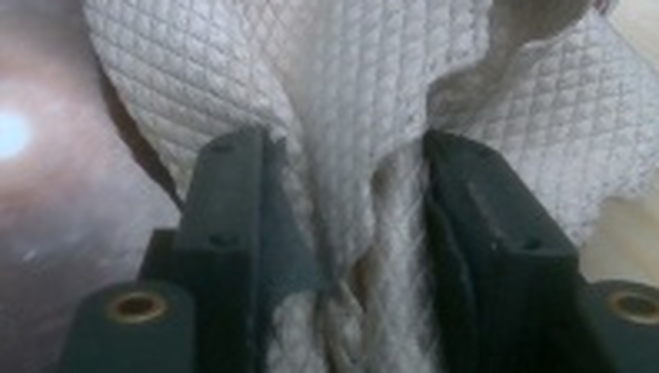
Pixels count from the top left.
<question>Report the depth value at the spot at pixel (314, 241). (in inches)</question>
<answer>3.5in</answer>
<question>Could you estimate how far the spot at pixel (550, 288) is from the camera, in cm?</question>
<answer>7.2cm</answer>
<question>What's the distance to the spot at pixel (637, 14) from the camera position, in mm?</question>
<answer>158mm</answer>
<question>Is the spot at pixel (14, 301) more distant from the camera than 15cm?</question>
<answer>no</answer>
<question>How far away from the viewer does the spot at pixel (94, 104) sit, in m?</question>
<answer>0.116m</answer>
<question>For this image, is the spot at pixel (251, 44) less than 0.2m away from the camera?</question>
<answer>yes</answer>
